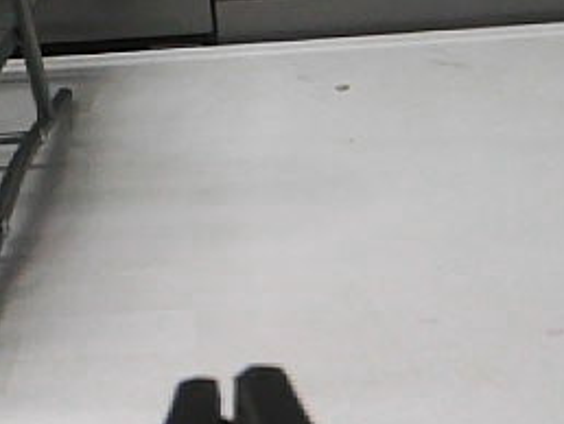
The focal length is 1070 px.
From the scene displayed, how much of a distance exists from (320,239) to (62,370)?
144 mm

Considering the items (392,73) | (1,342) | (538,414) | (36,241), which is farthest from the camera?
(392,73)

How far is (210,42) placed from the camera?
751 millimetres

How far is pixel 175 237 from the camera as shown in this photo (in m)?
0.527

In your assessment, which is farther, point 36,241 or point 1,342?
point 36,241

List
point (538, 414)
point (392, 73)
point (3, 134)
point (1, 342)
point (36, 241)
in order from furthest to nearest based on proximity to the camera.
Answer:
point (392, 73) → point (3, 134) → point (36, 241) → point (1, 342) → point (538, 414)

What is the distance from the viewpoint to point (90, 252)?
0.518 m

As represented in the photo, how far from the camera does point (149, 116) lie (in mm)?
649

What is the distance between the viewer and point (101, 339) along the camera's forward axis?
455 mm

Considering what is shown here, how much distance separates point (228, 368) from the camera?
43.3cm

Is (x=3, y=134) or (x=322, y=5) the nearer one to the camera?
(x=3, y=134)

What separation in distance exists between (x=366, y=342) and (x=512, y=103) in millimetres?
247

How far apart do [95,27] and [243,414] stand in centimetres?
66.9

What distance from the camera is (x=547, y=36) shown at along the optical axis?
726 millimetres

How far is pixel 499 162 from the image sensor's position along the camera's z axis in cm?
57.5

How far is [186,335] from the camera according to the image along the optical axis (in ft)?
1.490

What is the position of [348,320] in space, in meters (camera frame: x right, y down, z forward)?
(0.028, 0.045, 0.458)

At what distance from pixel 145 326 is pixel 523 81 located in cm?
31.6

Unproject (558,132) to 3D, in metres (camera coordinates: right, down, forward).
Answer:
(0.152, -0.044, 0.604)

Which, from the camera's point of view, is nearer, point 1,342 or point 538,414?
point 538,414

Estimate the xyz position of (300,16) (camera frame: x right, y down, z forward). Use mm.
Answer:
(13, -136, 744)

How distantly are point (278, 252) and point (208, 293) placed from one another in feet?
0.146

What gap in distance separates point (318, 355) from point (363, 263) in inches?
2.82
